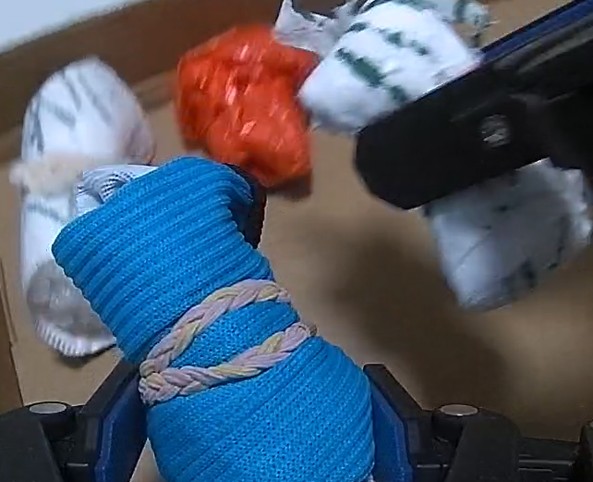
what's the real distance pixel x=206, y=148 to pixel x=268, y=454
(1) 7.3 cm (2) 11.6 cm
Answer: (2) 11.6 cm
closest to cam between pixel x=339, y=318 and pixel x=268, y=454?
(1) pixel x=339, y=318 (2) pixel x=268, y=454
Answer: (2) pixel x=268, y=454
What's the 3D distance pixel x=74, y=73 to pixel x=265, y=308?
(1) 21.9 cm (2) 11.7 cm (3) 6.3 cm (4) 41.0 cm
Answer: (2) 11.7 cm
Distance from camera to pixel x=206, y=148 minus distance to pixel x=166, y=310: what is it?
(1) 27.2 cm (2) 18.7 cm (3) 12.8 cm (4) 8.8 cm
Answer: (4) 8.8 cm
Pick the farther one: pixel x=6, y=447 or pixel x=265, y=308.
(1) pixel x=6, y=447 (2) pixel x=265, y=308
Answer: (2) pixel x=265, y=308
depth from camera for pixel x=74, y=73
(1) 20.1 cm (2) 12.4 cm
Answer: (1) 20.1 cm
